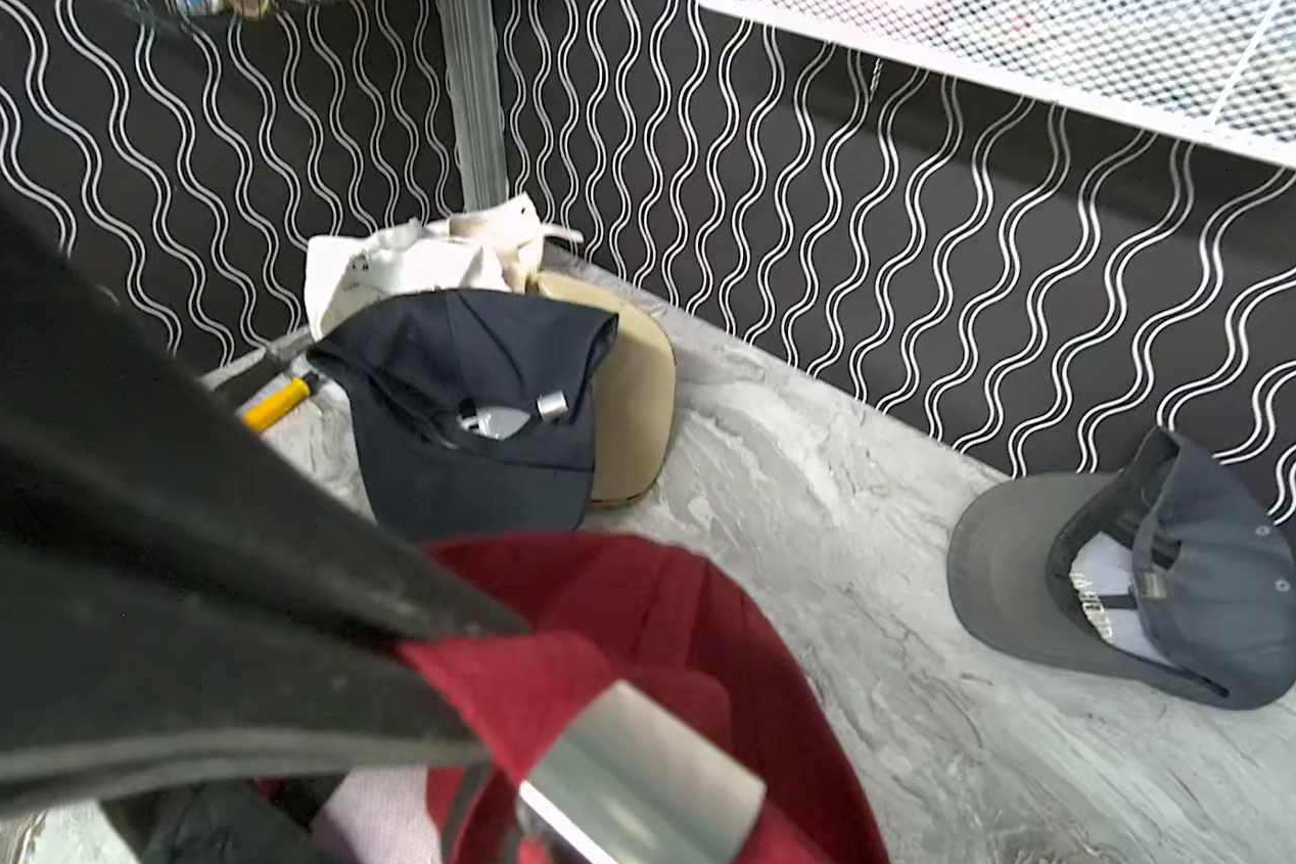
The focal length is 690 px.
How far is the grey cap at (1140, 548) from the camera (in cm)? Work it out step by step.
True size: about 19.7 cm
Edges: (1109, 675), (1169, 431)
Apparent size = sqrt((1169 - 1109)^2 + (675 - 431)^2) = 251 px
Depth = focal length * true size / apparent size = 690 * 19.7 / 251 = 54.2 cm
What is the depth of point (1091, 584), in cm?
54.6
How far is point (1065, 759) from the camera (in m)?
0.455
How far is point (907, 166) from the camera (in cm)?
58.4
